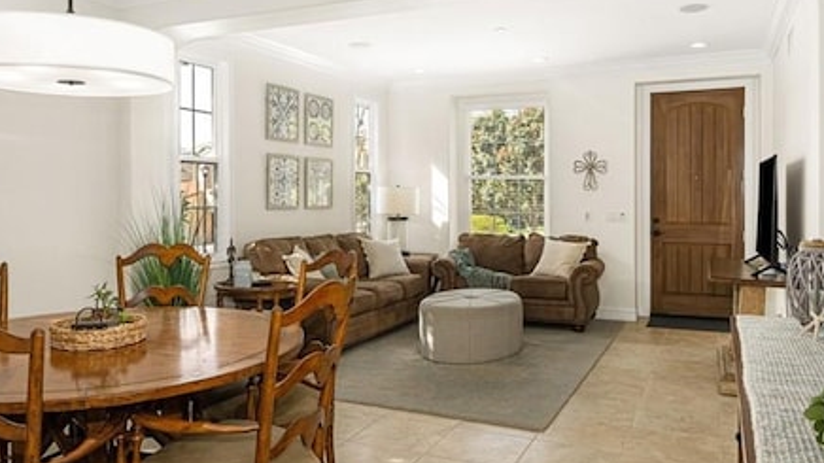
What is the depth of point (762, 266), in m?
4.320
